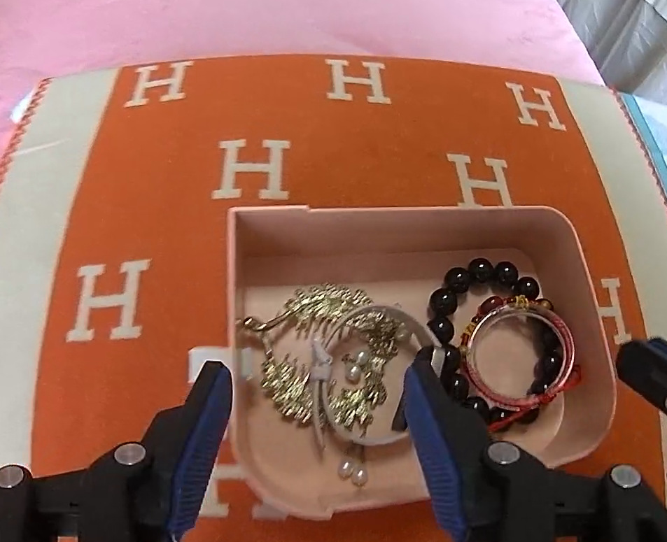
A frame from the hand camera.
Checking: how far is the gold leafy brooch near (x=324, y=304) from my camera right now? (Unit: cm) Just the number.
21.6
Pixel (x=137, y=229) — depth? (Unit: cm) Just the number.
23.4
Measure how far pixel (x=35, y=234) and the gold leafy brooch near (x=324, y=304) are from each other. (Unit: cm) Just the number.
18.8
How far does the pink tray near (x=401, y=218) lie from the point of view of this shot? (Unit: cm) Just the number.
20.4
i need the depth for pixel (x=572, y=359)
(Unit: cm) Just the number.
19.7
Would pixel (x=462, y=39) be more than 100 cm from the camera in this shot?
No.
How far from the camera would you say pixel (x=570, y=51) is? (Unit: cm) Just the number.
56.8
